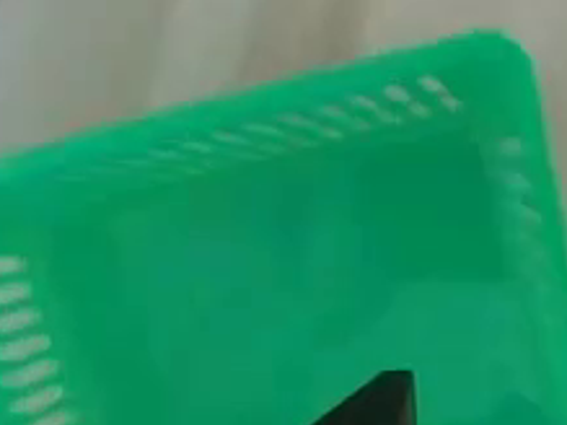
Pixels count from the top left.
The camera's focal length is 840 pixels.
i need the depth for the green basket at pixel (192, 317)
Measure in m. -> Roughly 0.228 meters.
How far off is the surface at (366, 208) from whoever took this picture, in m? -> Roughly 0.210 meters.
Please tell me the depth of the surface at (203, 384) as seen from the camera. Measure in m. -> Roughly 0.230 meters.
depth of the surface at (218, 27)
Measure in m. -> Roughly 0.218 meters.
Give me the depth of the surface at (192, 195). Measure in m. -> Roughly 0.223 meters.
